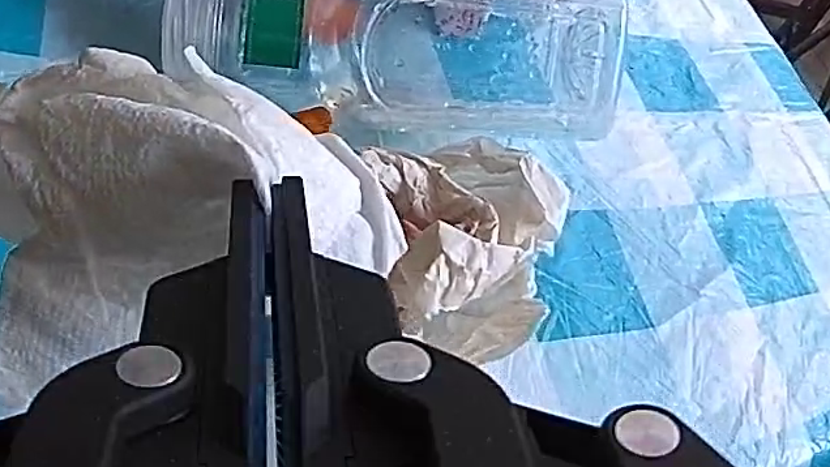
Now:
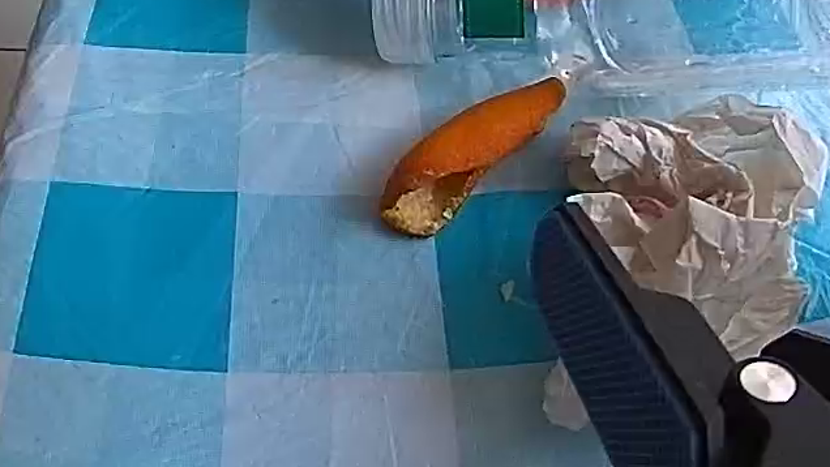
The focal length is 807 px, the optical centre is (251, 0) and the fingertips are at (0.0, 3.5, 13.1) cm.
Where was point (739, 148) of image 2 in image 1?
[488, 184]
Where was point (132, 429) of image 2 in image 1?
out of view
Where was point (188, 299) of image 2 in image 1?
out of view
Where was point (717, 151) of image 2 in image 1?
[466, 185]
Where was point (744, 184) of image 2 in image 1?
[490, 215]
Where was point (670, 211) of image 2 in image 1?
[421, 233]
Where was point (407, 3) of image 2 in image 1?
[195, 27]
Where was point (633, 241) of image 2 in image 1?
[386, 257]
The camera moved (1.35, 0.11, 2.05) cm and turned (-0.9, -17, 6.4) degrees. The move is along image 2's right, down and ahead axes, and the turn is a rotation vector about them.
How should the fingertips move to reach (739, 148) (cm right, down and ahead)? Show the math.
Same point in image 1: (488, 184)
Lens distortion: too large to triangulate
Estimated depth: about 18.9 cm
Right of the camera: about 13.4 cm
Down from the camera: about 4.0 cm
Offset = (right, down, depth) - fingertips = (13.4, 4.0, 18.9) - (0.0, 3.5, 13.1) = (13.4, 0.5, 5.8) cm
Would the fingertips close on that exact spot? no
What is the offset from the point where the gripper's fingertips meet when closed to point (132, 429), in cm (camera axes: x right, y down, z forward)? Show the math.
Same point in image 1: out of view, so can't triangulate
Estimated depth: about 17.2 cm
Right of the camera: about -2.9 cm
Down from the camera: about 10.3 cm
Offset = (right, down, depth) - fingertips = (-2.9, 10.3, 17.2) - (0.0, 3.5, 13.1) = (-2.9, 6.8, 4.1) cm
Would the fingertips close on that exact spot? no
